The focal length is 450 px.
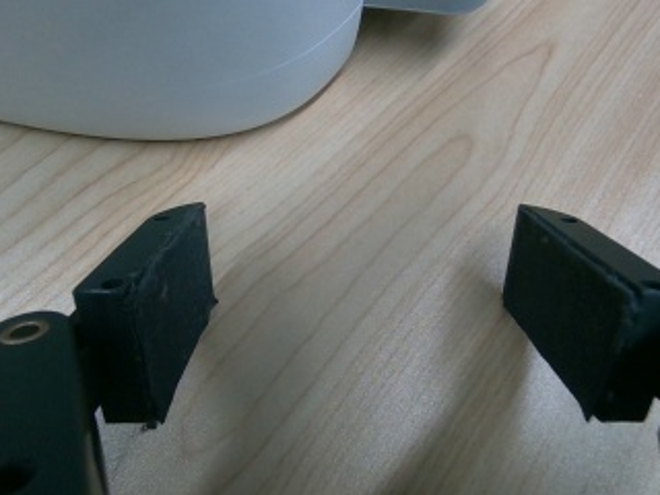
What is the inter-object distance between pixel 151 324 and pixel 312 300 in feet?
0.14

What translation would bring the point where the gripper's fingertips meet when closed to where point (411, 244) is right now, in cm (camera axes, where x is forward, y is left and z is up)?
(0.3, -1.5, -0.4)

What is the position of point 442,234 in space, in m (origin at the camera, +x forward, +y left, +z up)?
(0.112, -0.028, 0.003)

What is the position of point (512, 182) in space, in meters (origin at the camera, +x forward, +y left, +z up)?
(0.119, -0.049, 0.017)

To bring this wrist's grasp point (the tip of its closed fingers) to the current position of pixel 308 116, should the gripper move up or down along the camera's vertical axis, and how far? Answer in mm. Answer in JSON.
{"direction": "up", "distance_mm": 33}

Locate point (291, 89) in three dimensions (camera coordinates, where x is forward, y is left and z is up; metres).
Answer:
(0.116, 0.010, 0.041)

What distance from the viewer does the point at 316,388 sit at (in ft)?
0.32

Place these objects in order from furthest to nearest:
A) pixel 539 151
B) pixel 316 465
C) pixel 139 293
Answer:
pixel 539 151 → pixel 316 465 → pixel 139 293

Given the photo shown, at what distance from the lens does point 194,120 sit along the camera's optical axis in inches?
4.47

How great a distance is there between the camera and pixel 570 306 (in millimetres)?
72

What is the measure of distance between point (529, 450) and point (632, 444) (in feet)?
0.07

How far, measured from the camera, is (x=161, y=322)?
0.07 meters

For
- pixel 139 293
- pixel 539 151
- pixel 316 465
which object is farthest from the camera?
pixel 539 151

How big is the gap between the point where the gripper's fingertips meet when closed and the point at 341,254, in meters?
0.007

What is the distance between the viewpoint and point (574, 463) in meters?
0.09

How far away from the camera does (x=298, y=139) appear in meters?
0.12

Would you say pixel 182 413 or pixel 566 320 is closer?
pixel 566 320

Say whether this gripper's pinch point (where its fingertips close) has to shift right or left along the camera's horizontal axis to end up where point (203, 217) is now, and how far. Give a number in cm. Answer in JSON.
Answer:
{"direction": "left", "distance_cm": 3.1}

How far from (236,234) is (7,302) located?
0.06 m

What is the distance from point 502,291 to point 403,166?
0.04 m

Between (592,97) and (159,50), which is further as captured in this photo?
(592,97)

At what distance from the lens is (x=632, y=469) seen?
9.0cm

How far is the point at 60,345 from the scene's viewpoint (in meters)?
0.06

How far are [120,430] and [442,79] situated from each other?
12.5cm

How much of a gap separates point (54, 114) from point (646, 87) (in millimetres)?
169

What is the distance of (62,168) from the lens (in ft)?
0.39

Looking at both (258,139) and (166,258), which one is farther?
(258,139)
